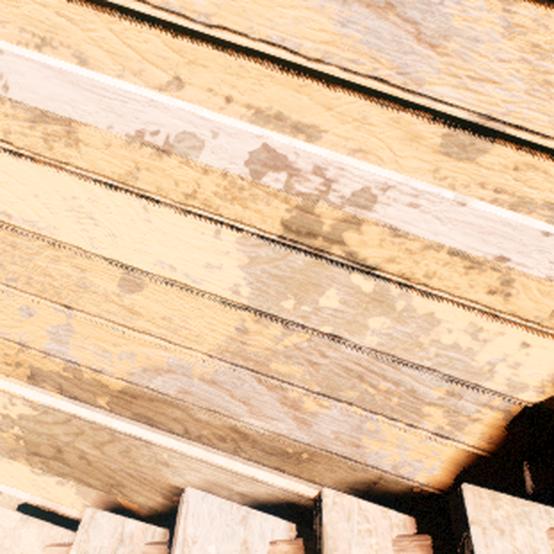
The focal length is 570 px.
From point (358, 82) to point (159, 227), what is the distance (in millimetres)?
514

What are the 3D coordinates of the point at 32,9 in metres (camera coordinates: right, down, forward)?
(-0.45, -0.50, 1.01)

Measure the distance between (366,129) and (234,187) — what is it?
28 centimetres

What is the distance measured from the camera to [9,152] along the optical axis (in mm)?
1195

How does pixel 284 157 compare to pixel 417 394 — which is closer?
pixel 284 157

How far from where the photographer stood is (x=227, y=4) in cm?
99

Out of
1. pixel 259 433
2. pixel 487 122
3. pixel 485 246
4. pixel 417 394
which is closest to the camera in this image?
pixel 487 122

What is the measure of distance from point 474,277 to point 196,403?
80 centimetres

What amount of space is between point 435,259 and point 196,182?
52 cm

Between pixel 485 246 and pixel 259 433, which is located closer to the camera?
pixel 485 246

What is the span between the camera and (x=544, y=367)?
4.69ft

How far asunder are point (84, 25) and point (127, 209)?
39 cm

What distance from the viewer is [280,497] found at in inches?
73.3

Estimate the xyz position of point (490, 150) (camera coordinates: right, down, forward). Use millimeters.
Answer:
(369, -225, 1133)

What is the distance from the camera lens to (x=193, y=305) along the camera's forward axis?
4.65 ft

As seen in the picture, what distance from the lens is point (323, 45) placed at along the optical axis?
1.02 m

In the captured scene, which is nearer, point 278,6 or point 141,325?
point 278,6

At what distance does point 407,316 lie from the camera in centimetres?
137

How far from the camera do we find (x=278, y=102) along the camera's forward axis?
43.0 inches

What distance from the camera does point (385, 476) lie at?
1760mm

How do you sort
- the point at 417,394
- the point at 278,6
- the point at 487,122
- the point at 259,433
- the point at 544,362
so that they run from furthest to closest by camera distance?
the point at 259,433, the point at 417,394, the point at 544,362, the point at 487,122, the point at 278,6

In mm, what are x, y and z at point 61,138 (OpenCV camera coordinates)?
(-457, -295, 1152)

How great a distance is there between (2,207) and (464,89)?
989 mm
